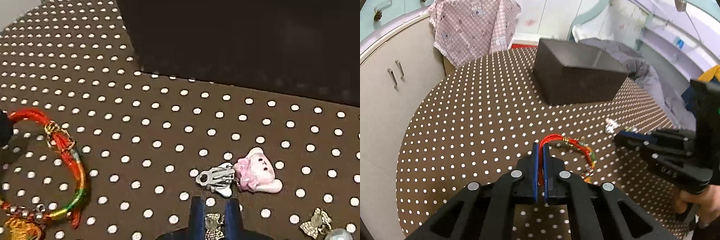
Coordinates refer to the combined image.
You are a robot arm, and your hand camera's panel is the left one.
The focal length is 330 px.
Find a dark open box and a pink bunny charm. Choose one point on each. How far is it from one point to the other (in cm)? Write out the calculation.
Dark open box: pixel (262, 24), depth ≈ 13.8 cm
Pink bunny charm: pixel (259, 174), depth ≈ 13.3 cm
Gap in the image plane ≈ 6.4 cm
Depth gap = 13.8 - 13.3 = 0.5 cm
Total distance = √(gap in the image plane² + depth gap²) = √(6.4² + 0.5²) = 6.4 cm
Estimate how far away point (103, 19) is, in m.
0.240
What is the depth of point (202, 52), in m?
0.164
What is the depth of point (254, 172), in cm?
13.4
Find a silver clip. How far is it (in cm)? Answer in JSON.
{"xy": [214, 179], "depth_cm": 13.6}
